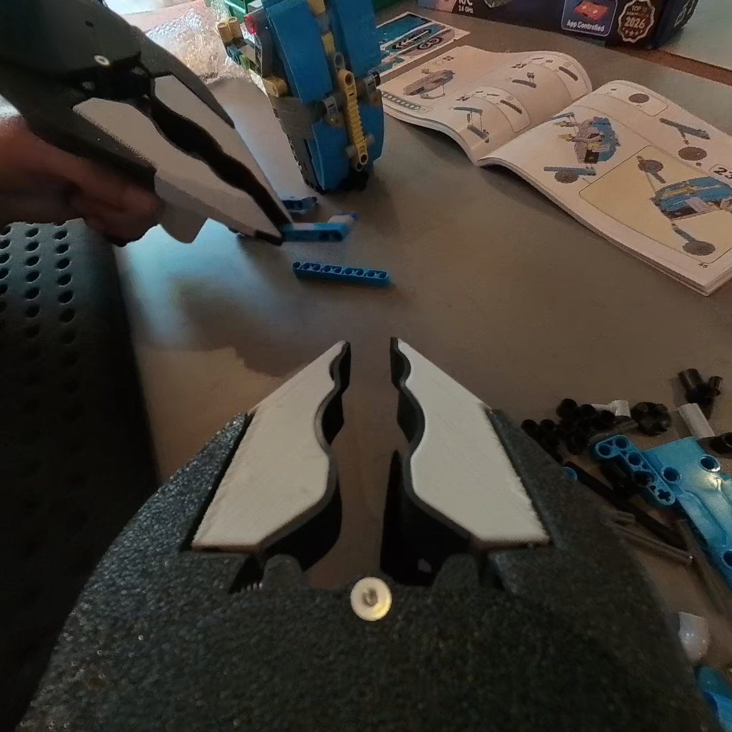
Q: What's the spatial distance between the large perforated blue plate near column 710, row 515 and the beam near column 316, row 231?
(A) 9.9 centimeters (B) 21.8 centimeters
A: (B)
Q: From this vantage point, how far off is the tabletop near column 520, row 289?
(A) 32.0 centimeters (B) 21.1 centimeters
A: (B)
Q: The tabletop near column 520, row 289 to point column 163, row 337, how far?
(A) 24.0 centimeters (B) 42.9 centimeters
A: (A)
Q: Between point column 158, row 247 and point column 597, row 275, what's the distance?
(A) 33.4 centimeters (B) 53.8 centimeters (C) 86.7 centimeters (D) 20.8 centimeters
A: (A)
